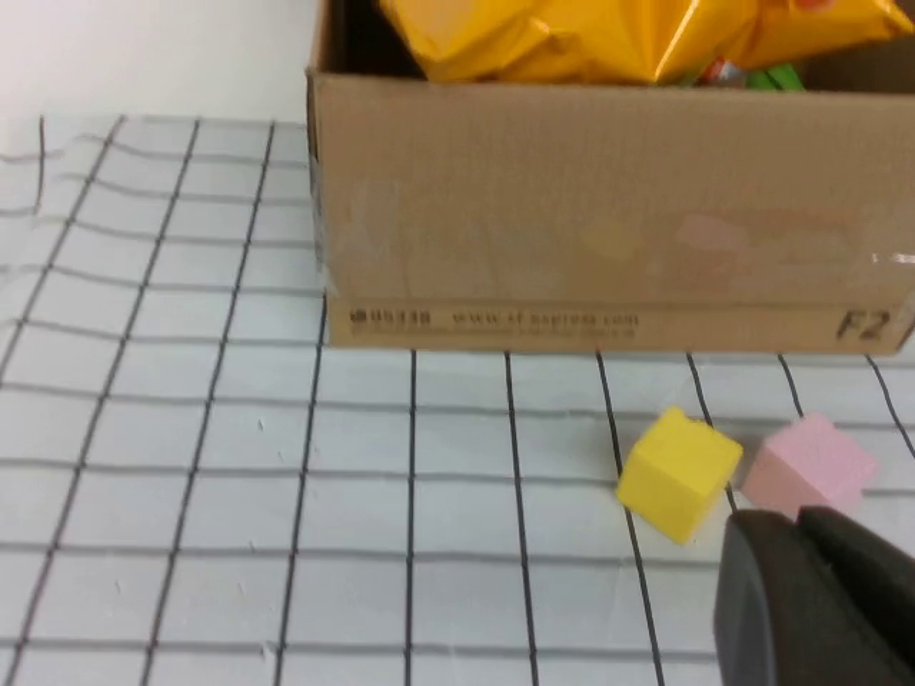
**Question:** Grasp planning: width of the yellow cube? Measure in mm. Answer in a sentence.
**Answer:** The yellow cube has a width of 40 millimetres.

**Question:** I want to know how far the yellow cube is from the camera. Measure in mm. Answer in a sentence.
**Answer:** The yellow cube sits 368 millimetres from the camera.

